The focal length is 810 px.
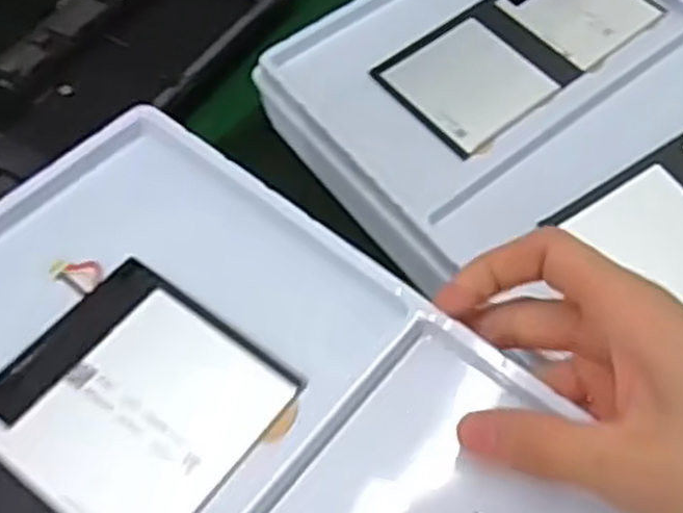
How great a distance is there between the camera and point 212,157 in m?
0.364

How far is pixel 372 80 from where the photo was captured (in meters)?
0.491

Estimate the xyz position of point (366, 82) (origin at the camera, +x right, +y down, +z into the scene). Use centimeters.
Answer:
(1.7, -10.6, 49.1)

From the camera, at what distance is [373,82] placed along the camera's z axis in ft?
1.610

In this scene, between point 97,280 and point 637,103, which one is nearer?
point 97,280

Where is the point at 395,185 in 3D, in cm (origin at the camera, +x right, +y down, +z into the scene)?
(3.2, -4.0, 45.0)

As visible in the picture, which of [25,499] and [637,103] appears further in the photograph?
[637,103]

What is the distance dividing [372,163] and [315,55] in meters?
0.091

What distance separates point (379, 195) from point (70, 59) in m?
0.281

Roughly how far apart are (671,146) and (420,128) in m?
0.144

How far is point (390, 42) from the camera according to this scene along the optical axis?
0.505 metres

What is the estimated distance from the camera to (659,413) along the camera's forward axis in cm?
24.4

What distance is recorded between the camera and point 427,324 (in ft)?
1.011

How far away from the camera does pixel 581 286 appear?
10.77 inches

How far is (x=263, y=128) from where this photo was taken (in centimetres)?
54.7

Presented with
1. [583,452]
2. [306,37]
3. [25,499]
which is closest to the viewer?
[583,452]

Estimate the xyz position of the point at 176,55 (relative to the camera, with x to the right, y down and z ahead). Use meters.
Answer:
(-0.111, -0.142, 0.589)

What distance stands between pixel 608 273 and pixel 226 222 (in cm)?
15.9

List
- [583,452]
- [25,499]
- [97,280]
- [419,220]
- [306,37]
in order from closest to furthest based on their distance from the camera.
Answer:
[583,452], [25,499], [97,280], [419,220], [306,37]

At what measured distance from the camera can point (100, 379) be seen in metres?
0.318

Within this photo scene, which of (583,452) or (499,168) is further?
(499,168)

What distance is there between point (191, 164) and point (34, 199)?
0.060 meters

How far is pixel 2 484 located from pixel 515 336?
17.8cm
